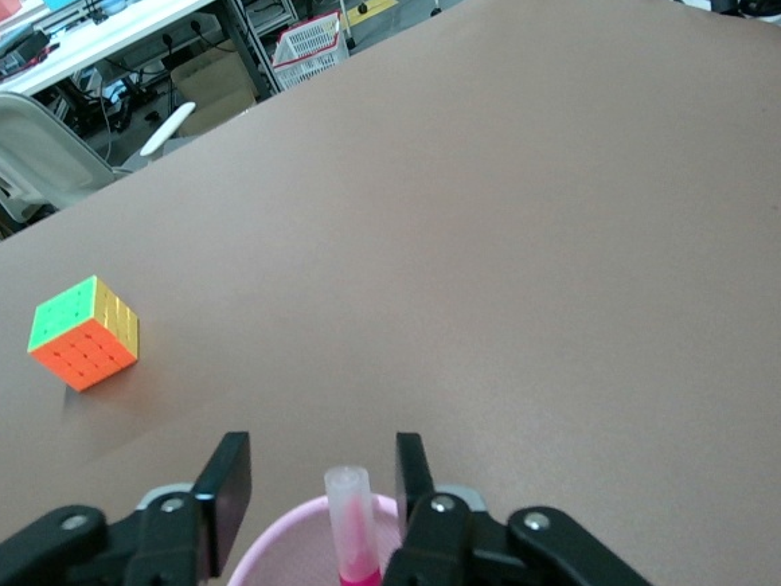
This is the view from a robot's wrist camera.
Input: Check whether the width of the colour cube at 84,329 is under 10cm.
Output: yep
